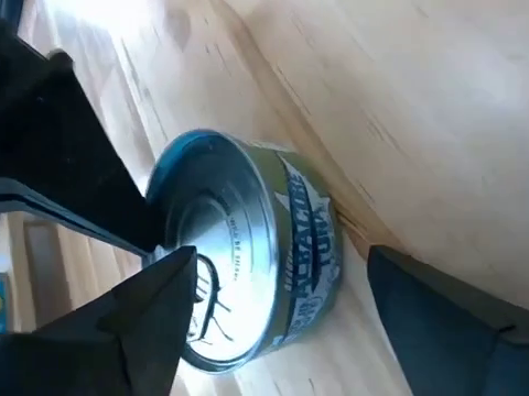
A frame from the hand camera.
please estimate depth for the green-labelled albacore tuna tin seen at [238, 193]
[mm] Reply in plain English.

The green-labelled albacore tuna tin lies at roughly 117 mm from the camera.

If the end effector should aim straight at the green-labelled albacore tuna tin, what in-plane move is needed (mm)? Reply in plain English.

The end effector points straight at the green-labelled albacore tuna tin after shifting 15 mm left and 18 mm up.

